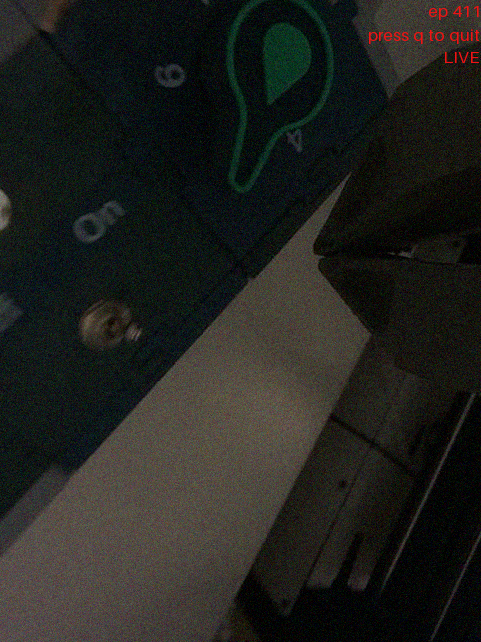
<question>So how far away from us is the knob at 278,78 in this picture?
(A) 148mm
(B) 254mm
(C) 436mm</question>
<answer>(A)</answer>
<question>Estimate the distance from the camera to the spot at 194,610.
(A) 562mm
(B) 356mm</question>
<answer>(B)</answer>
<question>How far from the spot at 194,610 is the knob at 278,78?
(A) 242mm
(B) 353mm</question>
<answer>(B)</answer>
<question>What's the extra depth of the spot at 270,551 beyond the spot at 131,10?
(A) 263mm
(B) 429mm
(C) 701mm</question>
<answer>(B)</answer>
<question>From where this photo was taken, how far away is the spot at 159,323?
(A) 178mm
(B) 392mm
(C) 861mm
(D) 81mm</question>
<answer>(A)</answer>
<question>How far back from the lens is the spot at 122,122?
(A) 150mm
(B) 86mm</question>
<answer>(A)</answer>
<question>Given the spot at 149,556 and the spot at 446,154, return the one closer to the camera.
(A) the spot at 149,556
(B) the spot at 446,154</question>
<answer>(B)</answer>
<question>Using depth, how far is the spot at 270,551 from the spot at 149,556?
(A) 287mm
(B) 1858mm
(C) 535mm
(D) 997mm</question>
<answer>(A)</answer>
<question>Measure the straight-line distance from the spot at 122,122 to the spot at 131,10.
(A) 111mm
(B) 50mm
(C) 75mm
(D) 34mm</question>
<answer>(D)</answer>
